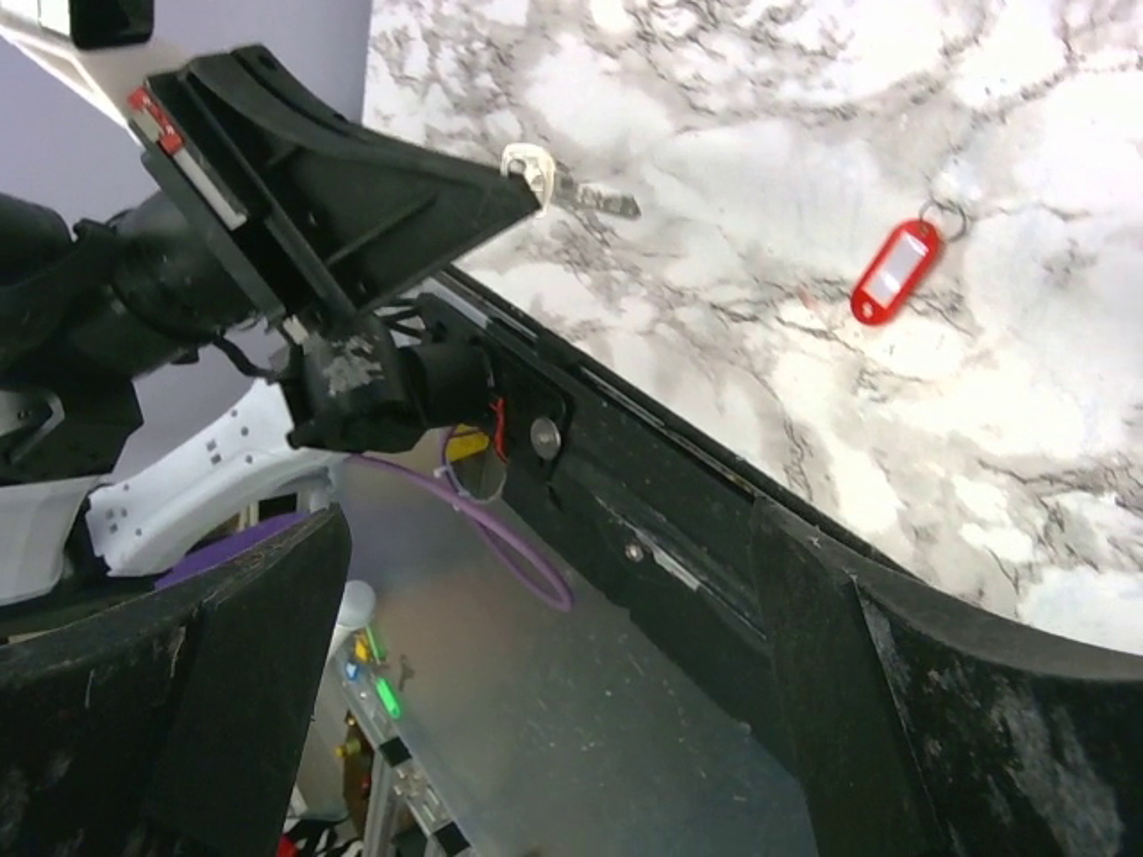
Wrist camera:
What is the longest dimension of the tag @ 906,257?
Maybe 4.8 centimetres.
Estimate the camera's range to the tag @ 906,257.
Looks like 29.3 centimetres.
Not the length, the width: how wide is the tag @ 906,257?
Just about 2.3 centimetres.
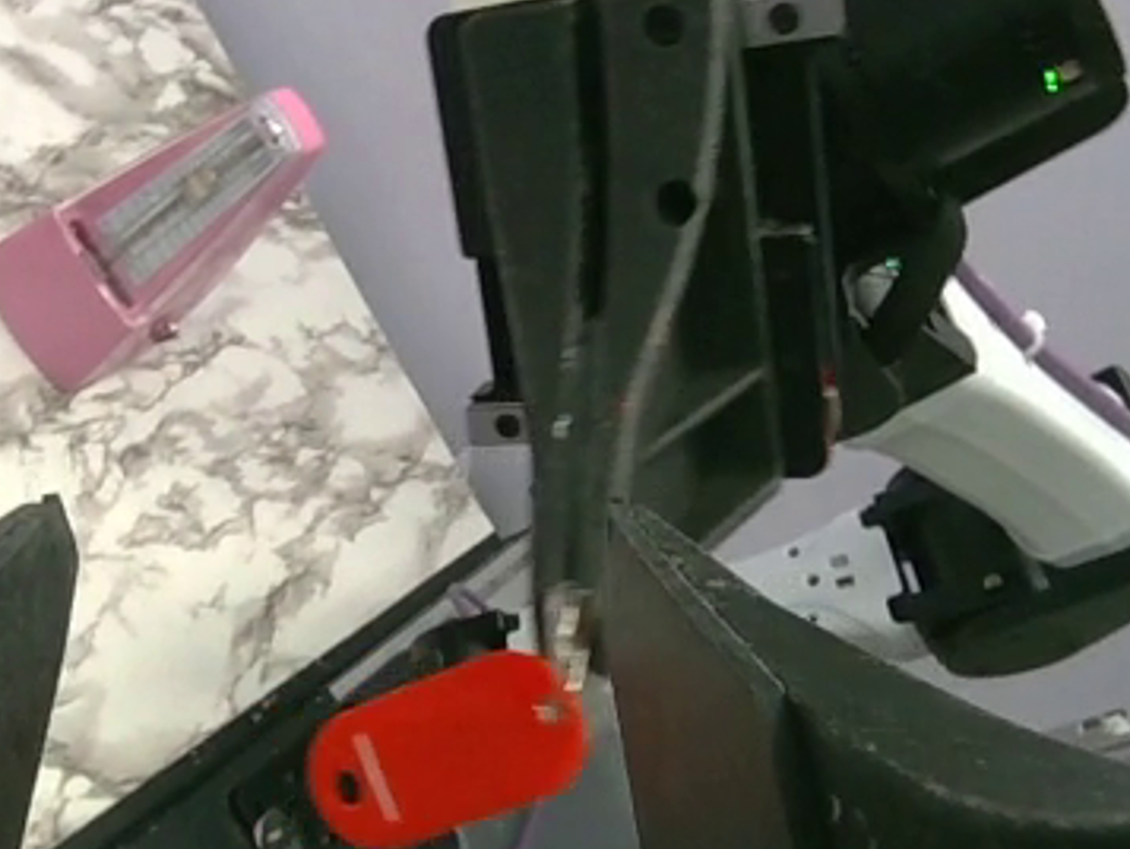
Estimate the camera's range to the pink metronome.
Looks like 66.9 centimetres.
Not the length, the width: how wide is the pink metronome?
Just about 8.6 centimetres.
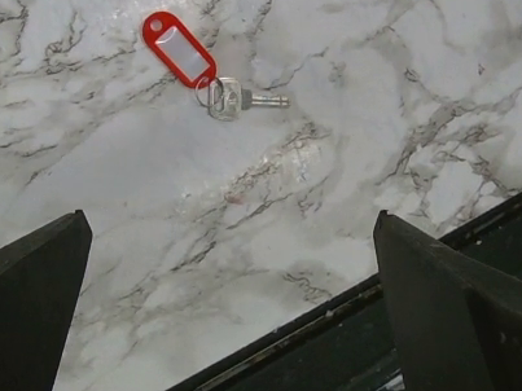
Estimate the camera's range to the thin silvery key.
Looks like 29.9 centimetres.
